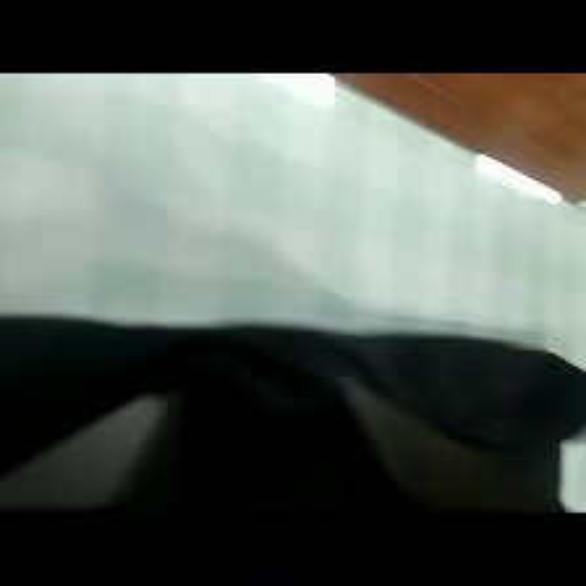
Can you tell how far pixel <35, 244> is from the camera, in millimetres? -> Looks like 272 mm.
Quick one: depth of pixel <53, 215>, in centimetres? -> Estimated at 27.7 cm.
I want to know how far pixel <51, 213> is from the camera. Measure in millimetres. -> Maybe 276 mm.
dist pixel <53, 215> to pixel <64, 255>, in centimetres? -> approx 1.8 cm
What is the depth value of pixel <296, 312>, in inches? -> Roughly 14.7 in.
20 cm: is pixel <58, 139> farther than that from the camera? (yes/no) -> Yes
